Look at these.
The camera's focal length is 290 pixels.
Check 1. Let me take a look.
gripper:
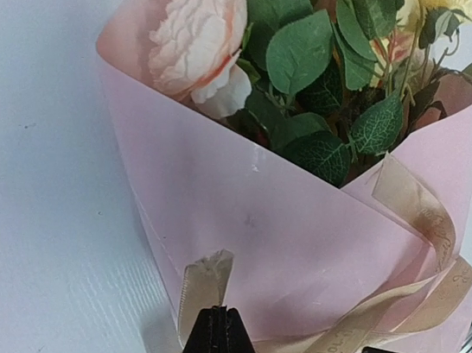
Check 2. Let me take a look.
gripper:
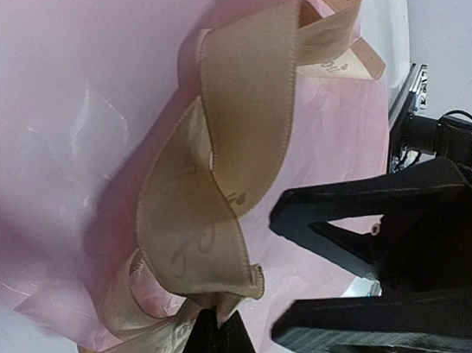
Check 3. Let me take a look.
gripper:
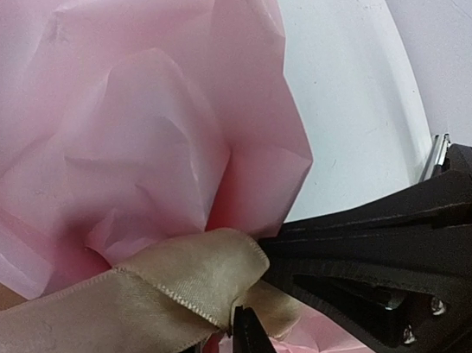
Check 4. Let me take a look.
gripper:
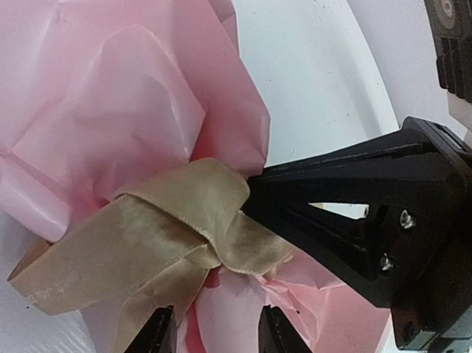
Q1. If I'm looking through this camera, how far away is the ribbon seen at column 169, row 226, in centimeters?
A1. 9.5

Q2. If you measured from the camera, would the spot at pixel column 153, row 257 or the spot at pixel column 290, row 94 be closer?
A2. spot at pixel column 153, row 257

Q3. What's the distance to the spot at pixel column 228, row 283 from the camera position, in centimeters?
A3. 12.3

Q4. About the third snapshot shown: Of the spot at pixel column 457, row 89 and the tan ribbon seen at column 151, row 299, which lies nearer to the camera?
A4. tan ribbon seen at column 151, row 299

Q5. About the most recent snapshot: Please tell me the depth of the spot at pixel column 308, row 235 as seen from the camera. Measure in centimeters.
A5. 11.0

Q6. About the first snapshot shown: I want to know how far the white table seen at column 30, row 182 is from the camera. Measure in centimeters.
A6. 14.2

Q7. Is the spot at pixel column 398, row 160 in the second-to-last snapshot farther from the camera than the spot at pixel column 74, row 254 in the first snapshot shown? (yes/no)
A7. Yes

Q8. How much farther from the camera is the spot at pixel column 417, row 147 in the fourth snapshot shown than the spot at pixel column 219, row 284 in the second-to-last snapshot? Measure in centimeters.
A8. 2.8

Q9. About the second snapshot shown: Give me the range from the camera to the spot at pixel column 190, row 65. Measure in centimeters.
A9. 8.0

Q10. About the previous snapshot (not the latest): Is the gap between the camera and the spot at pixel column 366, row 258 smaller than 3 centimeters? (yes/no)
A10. No

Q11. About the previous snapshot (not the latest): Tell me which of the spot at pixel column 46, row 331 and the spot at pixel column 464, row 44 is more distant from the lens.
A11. spot at pixel column 464, row 44

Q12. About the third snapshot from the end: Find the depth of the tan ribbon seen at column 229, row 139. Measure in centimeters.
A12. 8.3

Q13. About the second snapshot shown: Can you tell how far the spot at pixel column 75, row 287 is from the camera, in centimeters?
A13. 7.1

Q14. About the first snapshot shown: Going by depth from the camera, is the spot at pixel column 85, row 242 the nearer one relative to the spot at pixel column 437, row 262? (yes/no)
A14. Yes

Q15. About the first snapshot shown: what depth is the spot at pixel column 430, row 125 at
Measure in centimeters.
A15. 16.0

